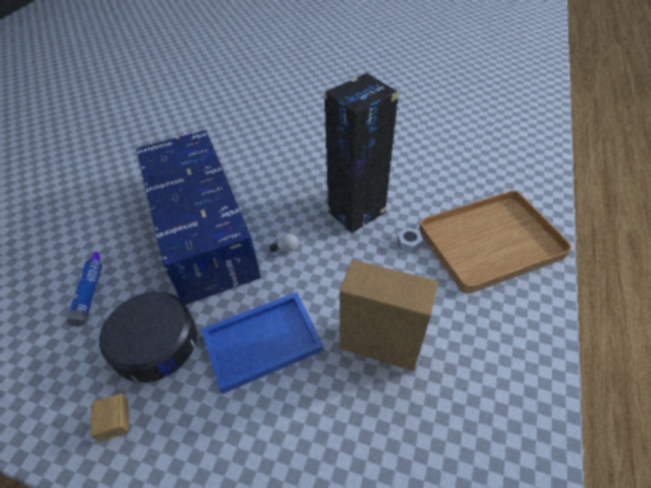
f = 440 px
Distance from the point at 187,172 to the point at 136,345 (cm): 20
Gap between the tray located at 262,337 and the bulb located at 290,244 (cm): 6
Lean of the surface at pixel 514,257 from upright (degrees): 90
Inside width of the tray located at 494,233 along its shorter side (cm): 10
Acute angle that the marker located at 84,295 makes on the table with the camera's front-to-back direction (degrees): 4
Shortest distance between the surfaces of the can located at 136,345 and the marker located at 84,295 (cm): 4
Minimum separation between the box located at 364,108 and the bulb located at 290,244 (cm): 6
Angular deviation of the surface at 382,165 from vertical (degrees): 0
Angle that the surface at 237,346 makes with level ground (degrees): 0
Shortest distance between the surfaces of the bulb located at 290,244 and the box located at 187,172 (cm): 2
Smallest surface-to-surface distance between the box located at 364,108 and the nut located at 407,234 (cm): 4
